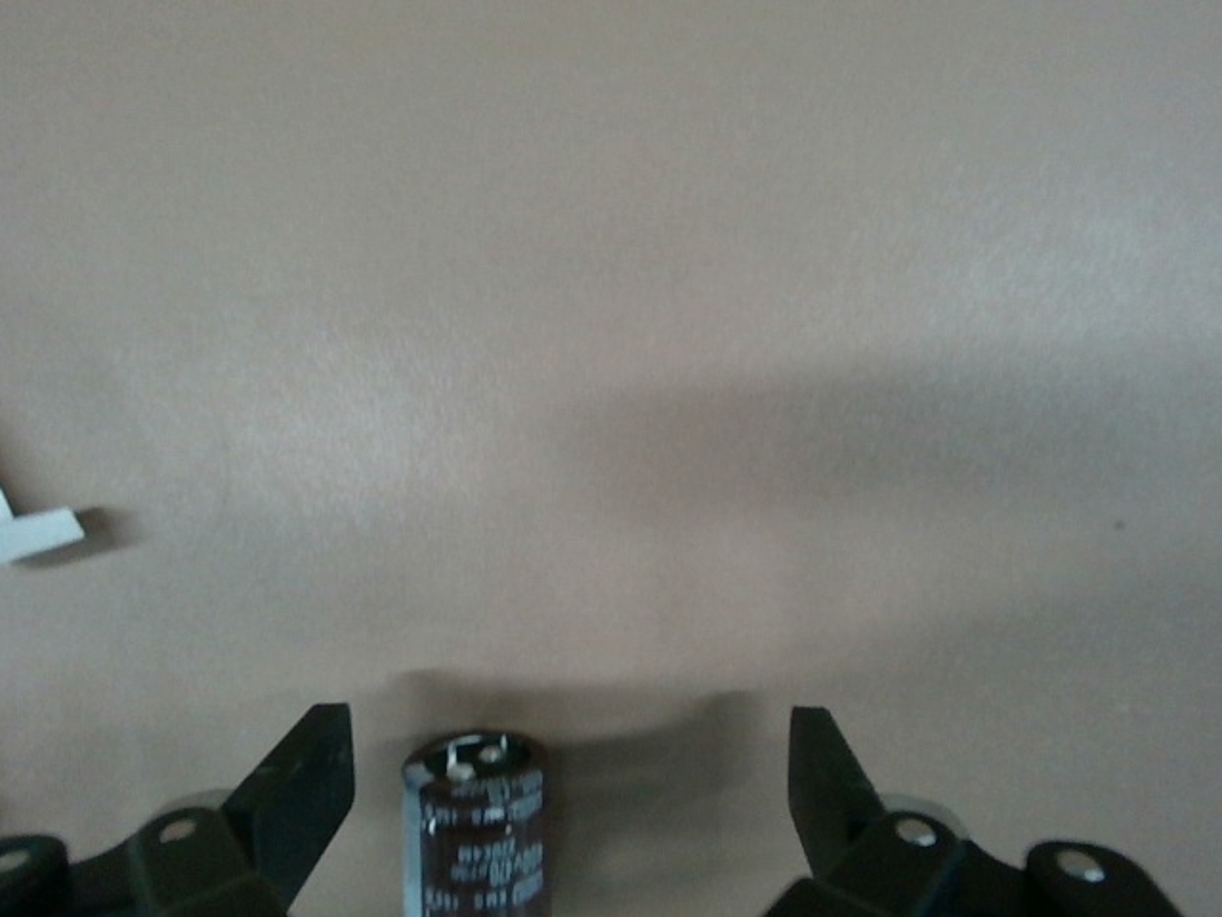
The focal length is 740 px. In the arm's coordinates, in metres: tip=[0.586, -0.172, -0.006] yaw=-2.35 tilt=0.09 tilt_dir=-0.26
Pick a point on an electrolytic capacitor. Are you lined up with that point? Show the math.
Electrolytic capacitor: pixel (476, 822)
Going straight down, the gripper lands at: (570, 746)
Error right in the image ≈ -0.014 m
Error up in the image ≈ -0.003 m
Image right, in the arm's axes = (cos(yaw), sin(yaw)) = (cos(-2.35), sin(-2.35)) = (-0.703, -0.711)
Image up, in the arm's axes = (-sin(yaw), cos(yaw)) = (0.711, -0.703)
Move = error right * image right + error up * image up = -0.014 * (-0.703, -0.711) + (-0.003) * (0.711, -0.703) = (0.008, 0.012) m
Target = tip + move = (0.586, -0.172) + (0.008, 0.012) = (0.594, -0.160) m
Distance to move = sqrt(0.008^2 + 0.012^2) = 0.014 m
Lined up (within 0.02 m)? 0.014 < 0.02, so yes
